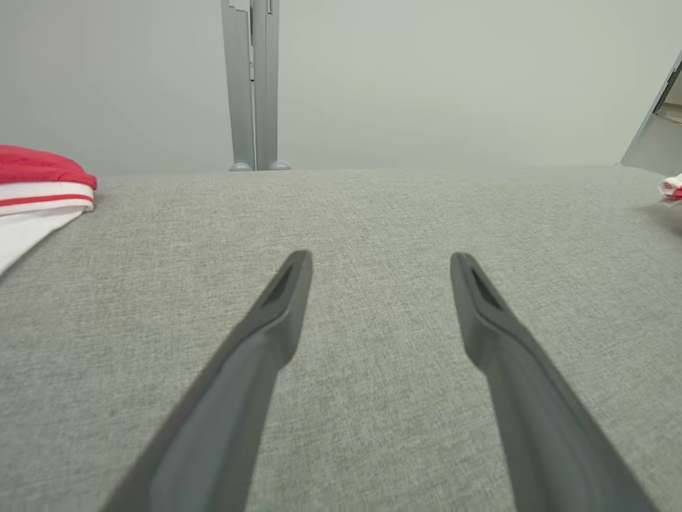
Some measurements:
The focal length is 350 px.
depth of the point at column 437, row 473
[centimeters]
12.1
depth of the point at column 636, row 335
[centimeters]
18.0
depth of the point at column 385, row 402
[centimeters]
13.9
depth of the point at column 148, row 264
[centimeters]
18.9
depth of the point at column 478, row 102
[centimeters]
65.7
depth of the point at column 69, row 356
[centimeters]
14.3
